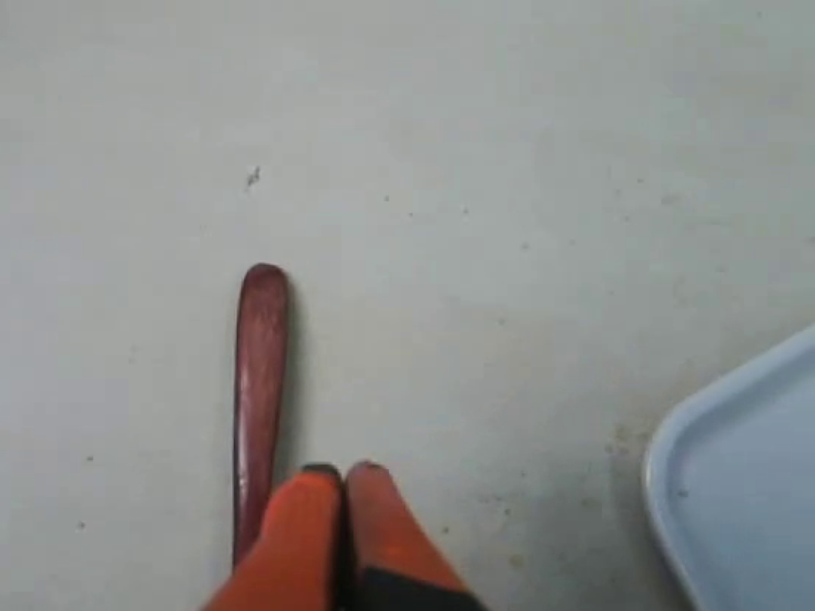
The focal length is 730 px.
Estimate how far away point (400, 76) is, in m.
0.235
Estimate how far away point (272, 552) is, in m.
0.087
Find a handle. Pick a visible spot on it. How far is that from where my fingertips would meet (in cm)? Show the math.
Where the fingertips would meet: pixel (349, 516), depth: about 12.0 cm
Handle: pixel (264, 295), depth: about 20.9 cm
Forward = object depth - fingertip depth = 20.9 - 12.0 = 8.9 cm
Right of the fingertips: about -2.3 cm
Down from the fingertips: about -4.0 cm
Total distance = sqrt(forward^2 + right^2 + down^2) = sqrt(8.9^2 + (-2.3)^2 + (-4.0)^2) = 10.0 cm
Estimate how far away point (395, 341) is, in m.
0.221
